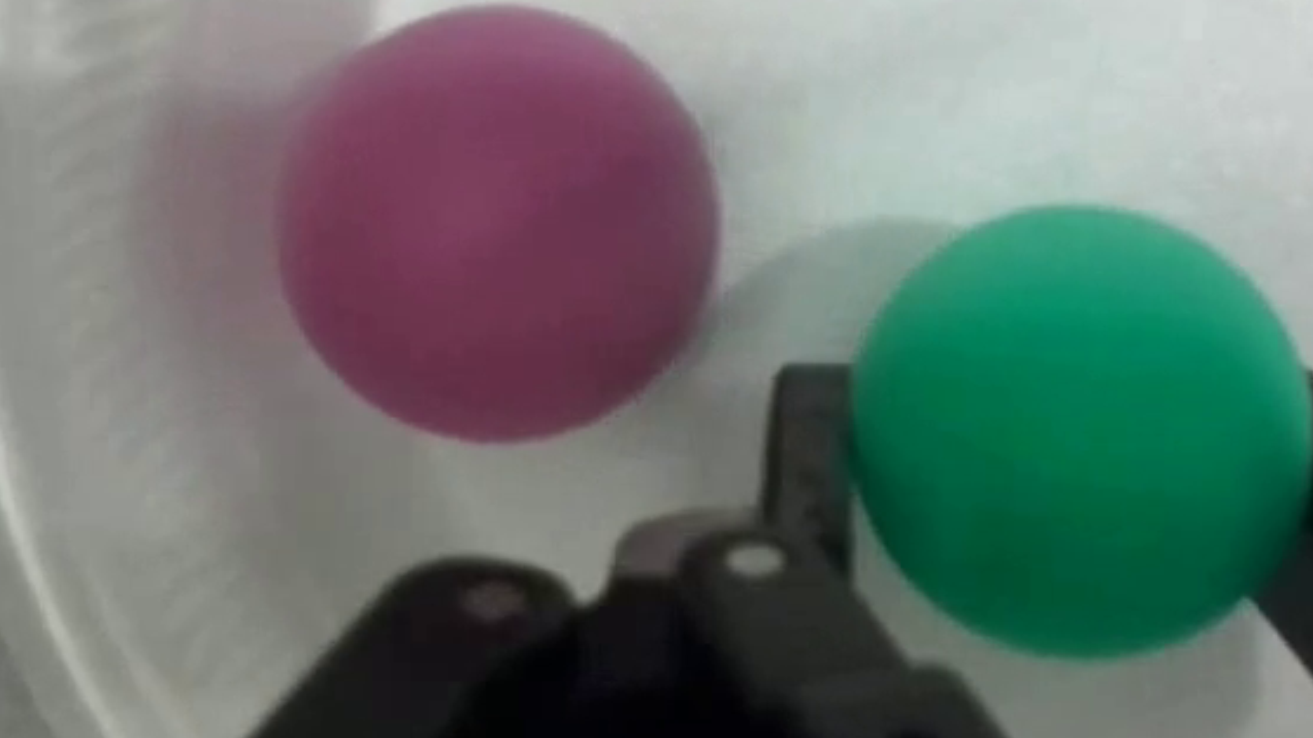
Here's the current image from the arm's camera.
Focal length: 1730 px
Input: Suppose a light puff of air blows the pink ball at (496, 232) slightly toward the camera's left. Do the pink ball at (496, 232) and the green ball at (1083, 432) end up further apart or closer together?
[1] closer together
[2] further apart
Output: 2
Input: The pink ball at (496, 232) is not as close as the green ball at (1083, 432) to which side edge of the photo, right or left?
[1] right
[2] left
Output: 1
